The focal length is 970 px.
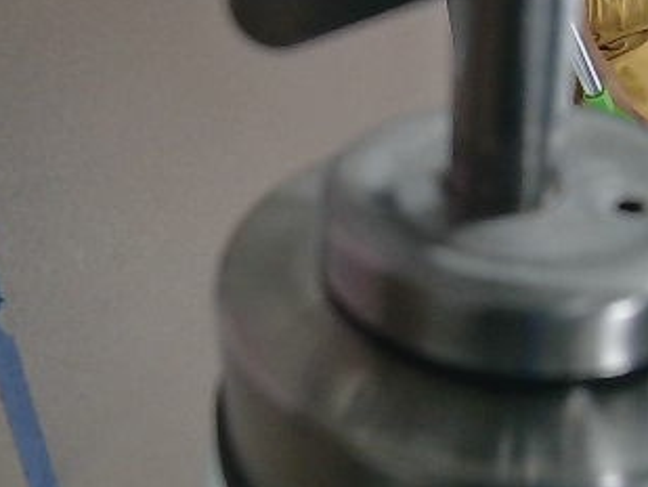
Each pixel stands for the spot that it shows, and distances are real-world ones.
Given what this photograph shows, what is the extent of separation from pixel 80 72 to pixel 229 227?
93 mm

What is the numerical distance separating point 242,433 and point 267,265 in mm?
27

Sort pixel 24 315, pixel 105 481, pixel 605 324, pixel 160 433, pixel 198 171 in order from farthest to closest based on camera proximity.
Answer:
pixel 198 171
pixel 160 433
pixel 105 481
pixel 24 315
pixel 605 324

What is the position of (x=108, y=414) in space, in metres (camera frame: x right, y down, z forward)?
(-0.068, 0.054, 0.311)

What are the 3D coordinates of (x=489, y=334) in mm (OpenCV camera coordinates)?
(22, 12, 128)

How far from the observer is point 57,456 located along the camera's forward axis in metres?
0.291

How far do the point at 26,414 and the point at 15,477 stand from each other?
17 millimetres

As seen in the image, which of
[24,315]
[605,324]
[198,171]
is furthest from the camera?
[198,171]

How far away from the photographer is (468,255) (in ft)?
0.436

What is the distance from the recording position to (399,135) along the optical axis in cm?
16.1

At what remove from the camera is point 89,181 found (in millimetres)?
307

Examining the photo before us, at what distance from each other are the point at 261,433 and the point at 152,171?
20.7 cm

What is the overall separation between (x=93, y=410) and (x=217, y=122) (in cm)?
12.1

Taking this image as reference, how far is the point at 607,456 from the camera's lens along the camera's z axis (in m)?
0.123

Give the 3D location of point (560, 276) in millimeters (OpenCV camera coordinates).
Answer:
(32, 4, 129)

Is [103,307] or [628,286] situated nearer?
[628,286]

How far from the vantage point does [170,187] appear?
0.343 m

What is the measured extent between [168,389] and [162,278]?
0.126ft

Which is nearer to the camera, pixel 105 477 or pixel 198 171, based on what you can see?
pixel 105 477

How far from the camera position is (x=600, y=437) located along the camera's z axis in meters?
0.125

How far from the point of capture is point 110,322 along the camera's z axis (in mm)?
313

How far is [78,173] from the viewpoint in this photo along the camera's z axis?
0.302m

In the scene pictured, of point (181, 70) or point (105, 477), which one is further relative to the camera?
point (181, 70)
